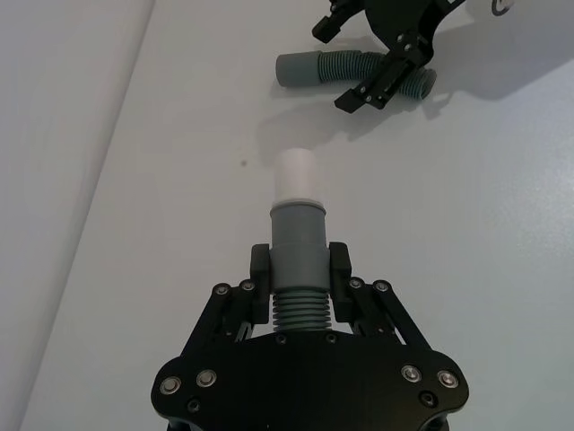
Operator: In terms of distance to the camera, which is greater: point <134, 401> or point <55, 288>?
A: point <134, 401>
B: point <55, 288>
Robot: B
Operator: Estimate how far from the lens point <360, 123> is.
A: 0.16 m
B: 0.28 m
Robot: B
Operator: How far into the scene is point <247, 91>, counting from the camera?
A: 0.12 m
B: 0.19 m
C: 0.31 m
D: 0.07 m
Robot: C
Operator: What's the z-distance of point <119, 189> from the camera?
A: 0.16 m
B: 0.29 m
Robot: B
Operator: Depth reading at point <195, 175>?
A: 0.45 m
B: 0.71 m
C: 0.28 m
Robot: C
